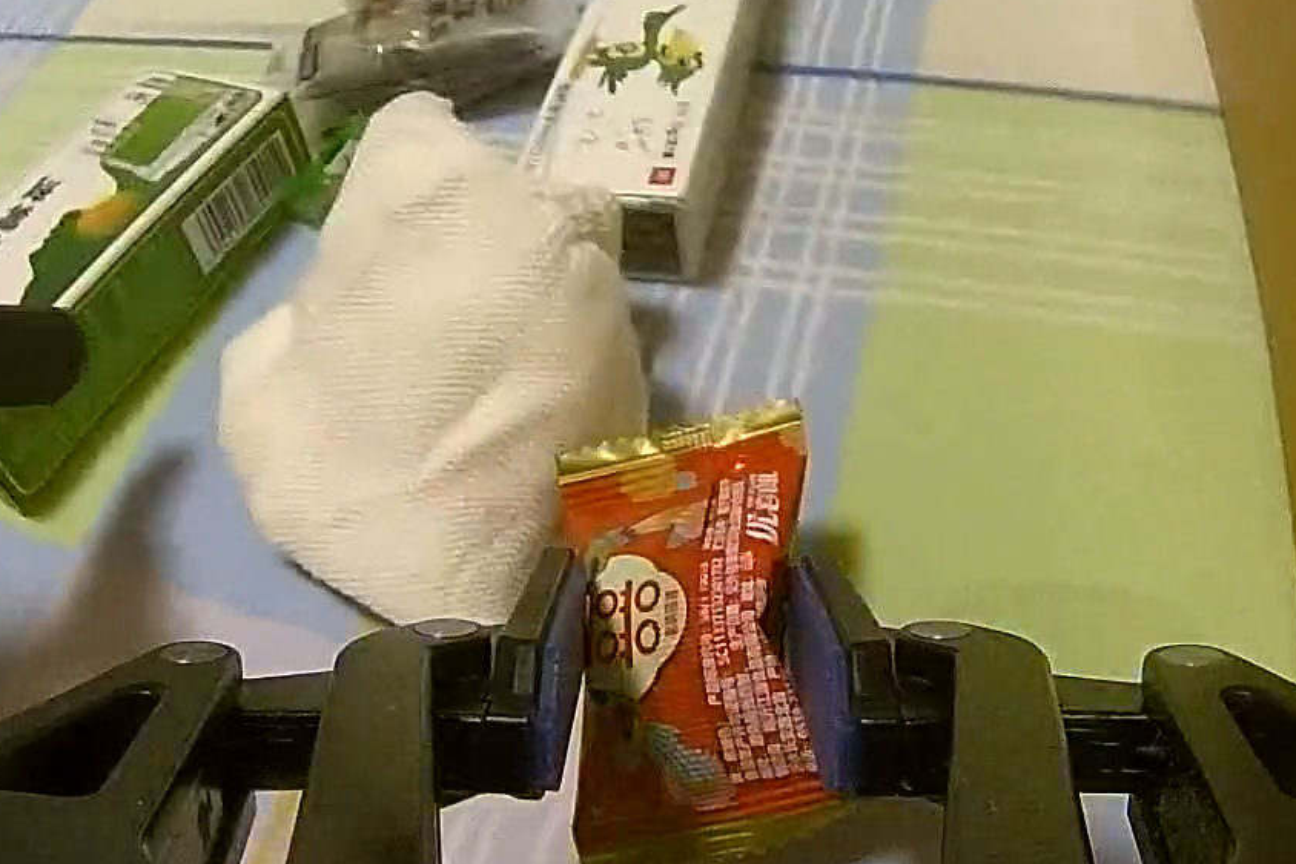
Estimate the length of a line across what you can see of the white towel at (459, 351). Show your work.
Physical span ≈ 8.3 cm
Endpoints: (320, 577), (562, 187)
Span in the image = sqrt((562 - 320)^2 + (577 - 187)^2) = 459 px
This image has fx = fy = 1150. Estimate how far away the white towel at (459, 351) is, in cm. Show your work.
Distance from the camera = focal length * physical span / span in the image = 1150 * 8.3 / 459 = 20.8 cm
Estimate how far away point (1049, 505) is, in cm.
20.3
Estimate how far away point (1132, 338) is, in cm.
22.7
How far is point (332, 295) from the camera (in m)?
0.207
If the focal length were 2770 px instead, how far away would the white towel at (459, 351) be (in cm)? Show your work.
Distance from the camera = focal length * physical span / span in the image = 2770 * 8.3 / 459 = 50.1 cm
